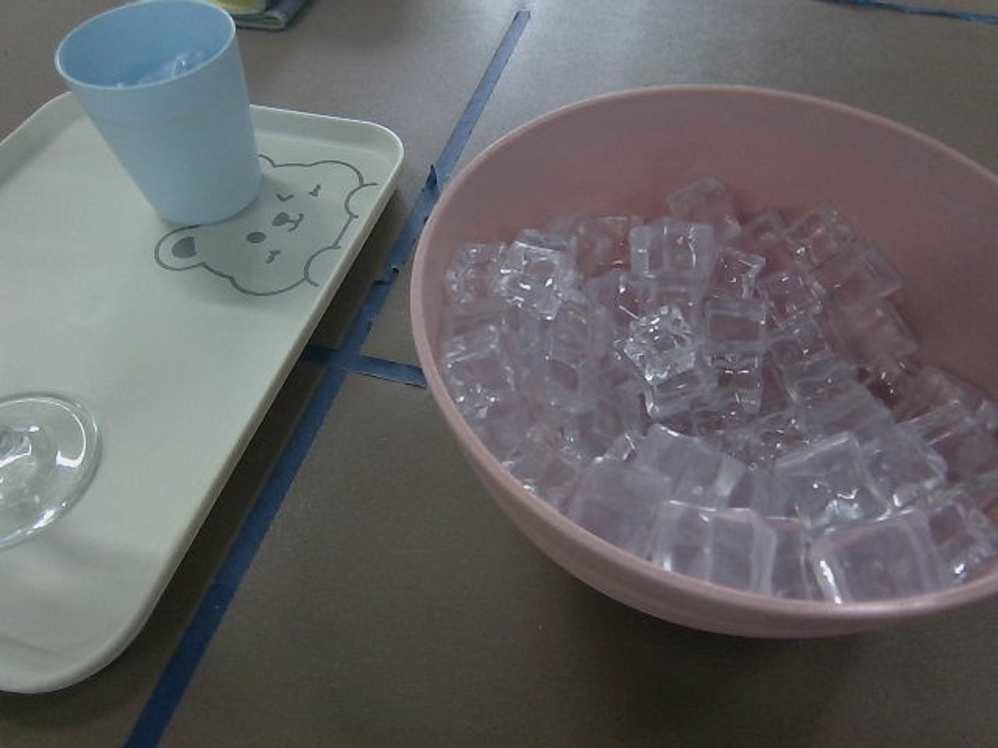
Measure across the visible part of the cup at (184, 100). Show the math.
Real span ≈ 7.0 cm
Opposite edges: (113, 149), (241, 62)
Span in pixels = √((241 − 113)² + (149 − 62)²) = 155 px
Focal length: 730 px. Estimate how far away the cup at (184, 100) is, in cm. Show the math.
Depth = focal length × real span ÷ span in pixels = 730 × 7.0 ÷ 155 = 33.0 cm
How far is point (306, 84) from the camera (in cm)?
45.0
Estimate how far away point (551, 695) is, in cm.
23.2
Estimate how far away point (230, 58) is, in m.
0.32
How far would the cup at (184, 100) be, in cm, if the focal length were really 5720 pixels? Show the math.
Depth = focal length × real span ÷ span in pixels = 5720 × 7.0 ÷ 155 = 258.3 cm
